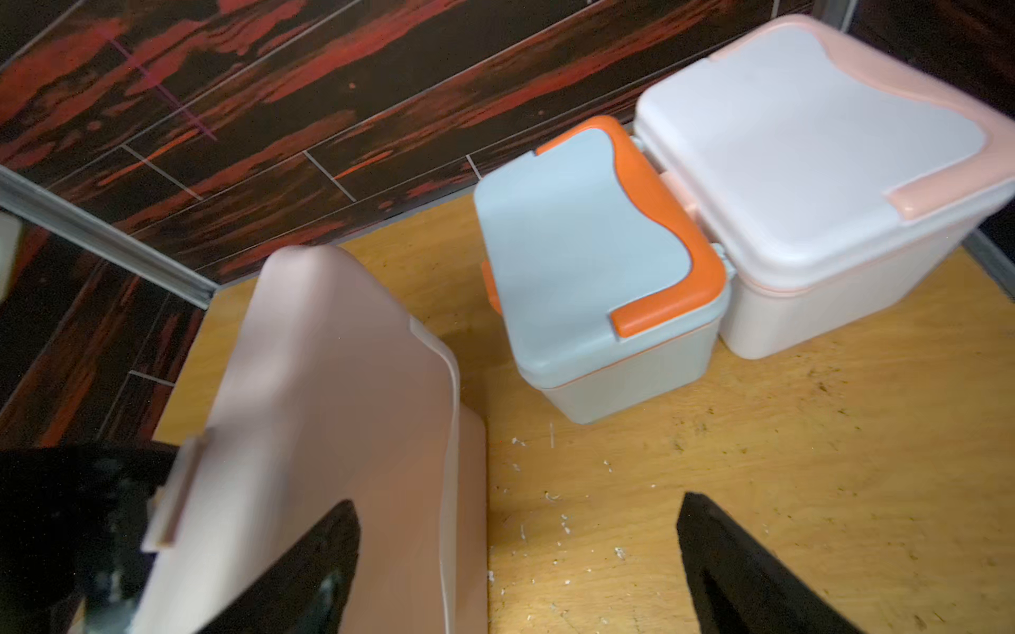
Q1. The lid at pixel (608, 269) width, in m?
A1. 0.142

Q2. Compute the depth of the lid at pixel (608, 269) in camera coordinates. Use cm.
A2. 24.4

